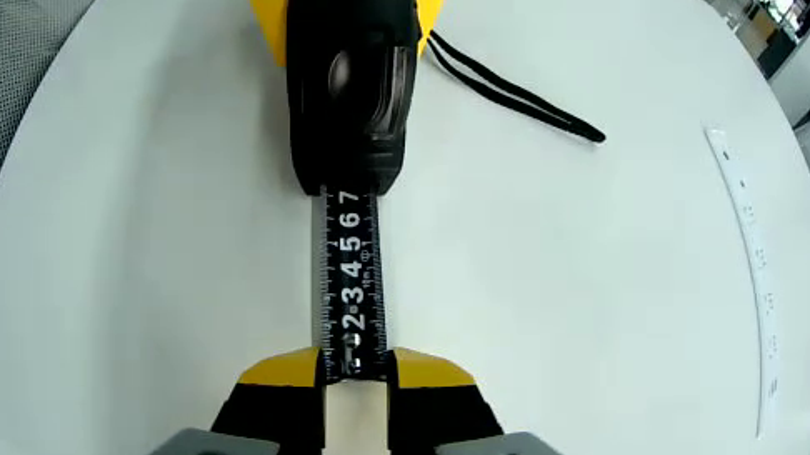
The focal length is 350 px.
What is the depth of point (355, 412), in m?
0.11
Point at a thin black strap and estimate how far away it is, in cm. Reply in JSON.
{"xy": [529, 105], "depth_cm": 18.3}
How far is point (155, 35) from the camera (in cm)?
20.4
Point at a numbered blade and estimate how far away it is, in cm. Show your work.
Location: (350, 269)
Edges: (322, 286), (382, 286)
Apparent size = 382 - 322 = 60 px
Real size ≈ 2.1 cm
Distance = focal length × real size / apparent size = 350 × 2.1 / 60 = 12.2 cm
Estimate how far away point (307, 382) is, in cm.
8.4
